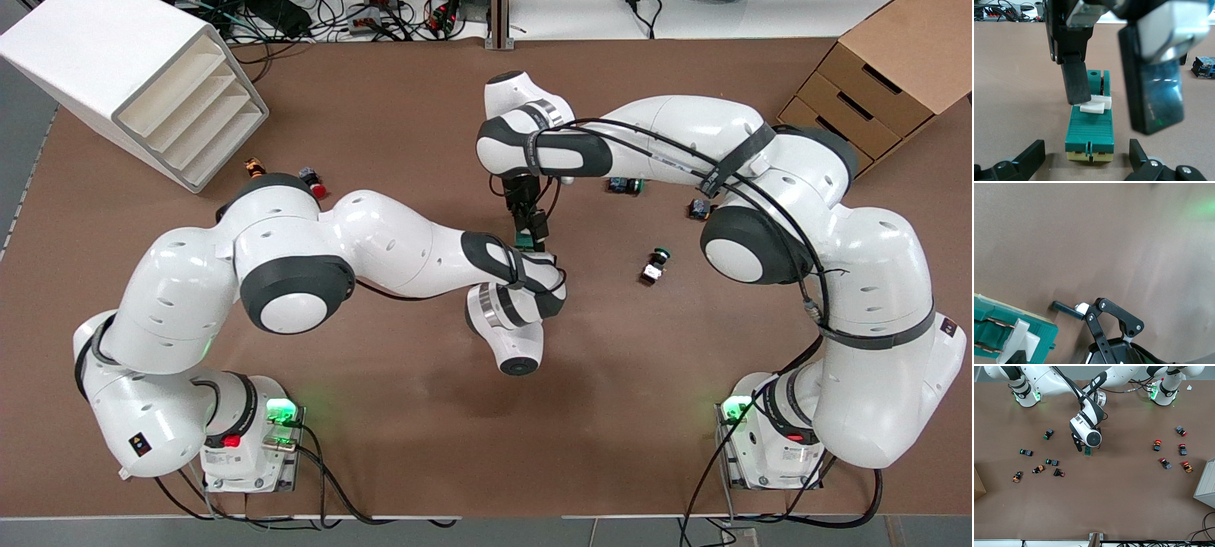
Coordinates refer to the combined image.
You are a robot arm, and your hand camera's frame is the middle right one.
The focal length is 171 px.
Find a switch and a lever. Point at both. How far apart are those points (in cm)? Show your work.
Switch: pixel (989, 326), depth ≈ 13.7 cm
Lever: pixel (1017, 343), depth ≈ 14.7 cm
Gap in the image plane ≈ 2.6 cm
Depth gap = 14.7 - 13.7 = 1.0 cm
Total distance = sqrt(gap in the image plane^2 + depth gap^2) = sqrt(2.6^2 + 1.0^2) = 2.8 cm
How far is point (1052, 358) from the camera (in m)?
0.212
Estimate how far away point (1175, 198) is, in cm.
28.5
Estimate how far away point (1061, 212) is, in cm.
18.9
